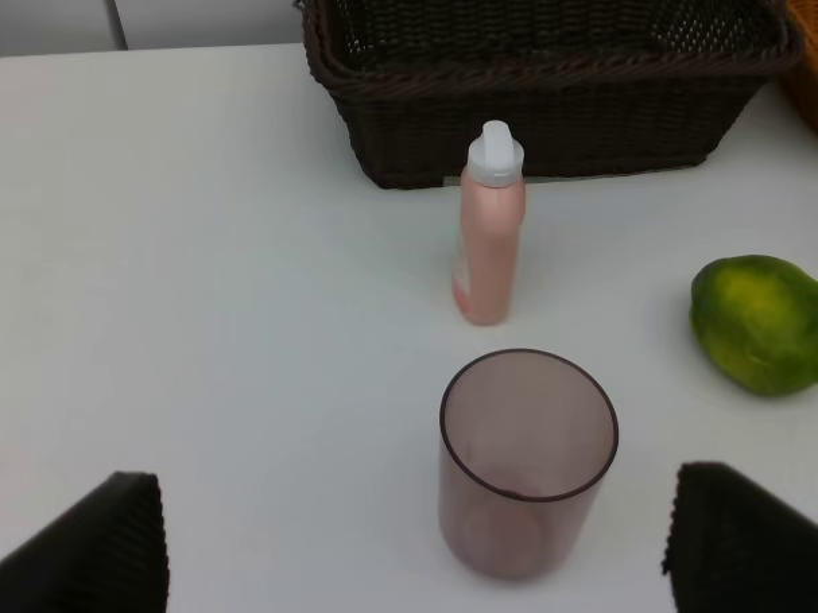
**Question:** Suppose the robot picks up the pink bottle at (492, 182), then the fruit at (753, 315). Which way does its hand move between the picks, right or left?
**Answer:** Right.

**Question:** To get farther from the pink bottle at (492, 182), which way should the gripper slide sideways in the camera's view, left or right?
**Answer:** Left.

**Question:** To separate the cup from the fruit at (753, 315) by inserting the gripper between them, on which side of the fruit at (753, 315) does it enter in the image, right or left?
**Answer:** Left.

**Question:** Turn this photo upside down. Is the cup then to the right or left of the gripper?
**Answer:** Left.

